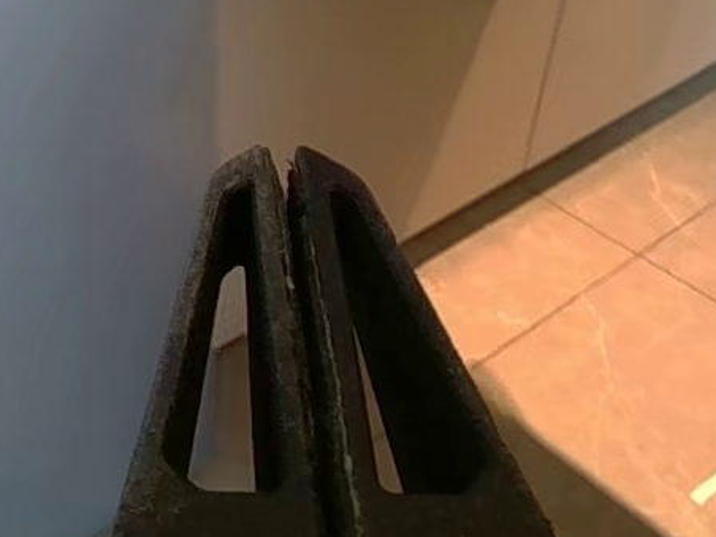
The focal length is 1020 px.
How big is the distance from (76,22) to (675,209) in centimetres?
116.6

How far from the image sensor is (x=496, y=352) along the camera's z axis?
1406mm

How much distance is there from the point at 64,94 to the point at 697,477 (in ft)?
2.94

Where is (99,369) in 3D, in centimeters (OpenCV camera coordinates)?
(-24.4, 9.5, 95.0)

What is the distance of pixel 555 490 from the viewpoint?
1256 mm

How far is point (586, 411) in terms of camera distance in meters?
1.35

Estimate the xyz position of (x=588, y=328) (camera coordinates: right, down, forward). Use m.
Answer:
(0.300, 0.078, 1.460)

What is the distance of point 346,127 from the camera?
3.844 feet

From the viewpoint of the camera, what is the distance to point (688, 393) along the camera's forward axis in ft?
4.55

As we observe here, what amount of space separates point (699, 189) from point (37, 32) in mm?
1251

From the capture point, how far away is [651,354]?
4.708ft

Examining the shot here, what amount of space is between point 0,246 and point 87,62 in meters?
0.16

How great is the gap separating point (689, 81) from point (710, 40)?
0.18 m

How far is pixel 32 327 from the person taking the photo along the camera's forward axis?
2.801 ft

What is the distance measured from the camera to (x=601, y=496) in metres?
1.26

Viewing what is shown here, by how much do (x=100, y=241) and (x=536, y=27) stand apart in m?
0.72

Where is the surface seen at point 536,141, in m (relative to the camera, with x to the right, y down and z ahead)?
(0.245, -0.183, 1.523)

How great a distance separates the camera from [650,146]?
1781 mm
